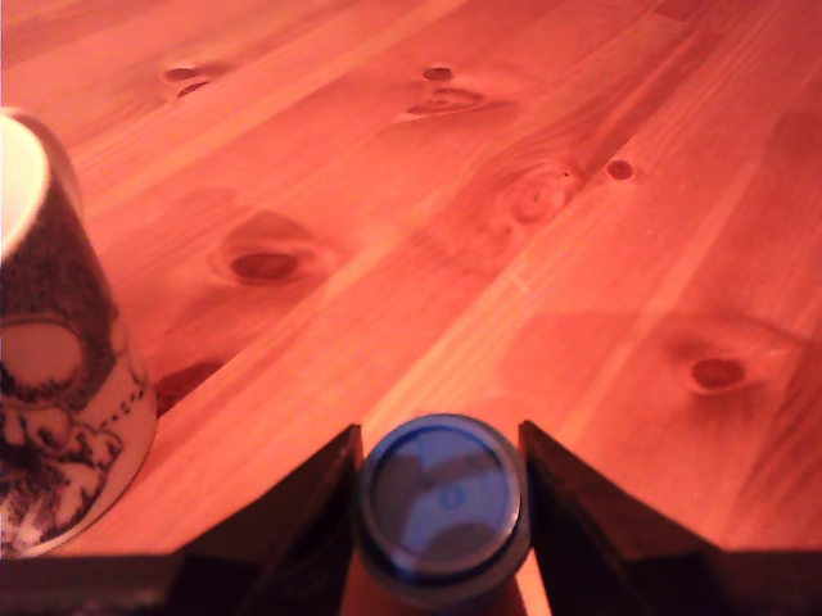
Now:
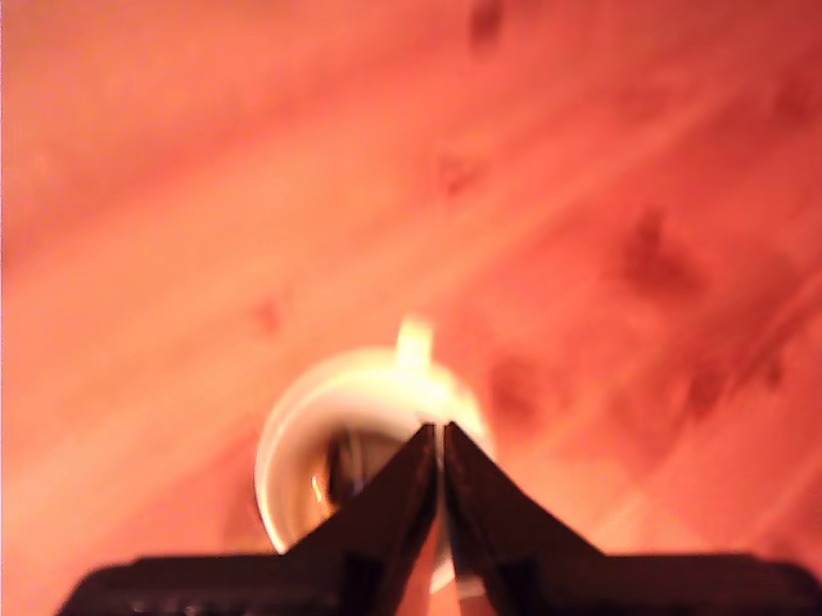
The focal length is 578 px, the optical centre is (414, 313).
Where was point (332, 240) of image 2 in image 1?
hidden
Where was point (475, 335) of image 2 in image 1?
[211, 214]
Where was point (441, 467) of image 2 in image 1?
on the gripper
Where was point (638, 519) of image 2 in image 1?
[467, 360]
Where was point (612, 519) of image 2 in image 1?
[426, 370]
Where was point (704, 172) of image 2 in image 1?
[490, 24]
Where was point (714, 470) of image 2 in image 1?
[568, 278]
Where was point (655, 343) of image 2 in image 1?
[459, 171]
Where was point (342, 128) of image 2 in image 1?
[47, 71]
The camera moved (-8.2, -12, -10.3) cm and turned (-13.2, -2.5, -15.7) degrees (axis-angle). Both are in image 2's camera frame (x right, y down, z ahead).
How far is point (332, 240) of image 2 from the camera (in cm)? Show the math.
Match in image 1: hidden, so can't triangulate
Depth by eye: about 33.3 cm
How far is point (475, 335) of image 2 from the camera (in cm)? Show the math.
Match in image 1: (211, 214)
Lens distortion: small
Corrected for the turn = (211, 214) rotated by (13.2, 2.5, 15.7) degrees = (279, 20)
Disparity in y = 20 - 335 = -315 px
Pixels from centre = 20 - 313 = -293 px
Depth = (focal length * move down - pixels from centre * move ahead) / disparity = (578 * (-12) - (-293) * (-10.3)) / (-315) = (-6936 - 3017.9) / (-315) = -9953.9 / (-315) = 31.6 cm
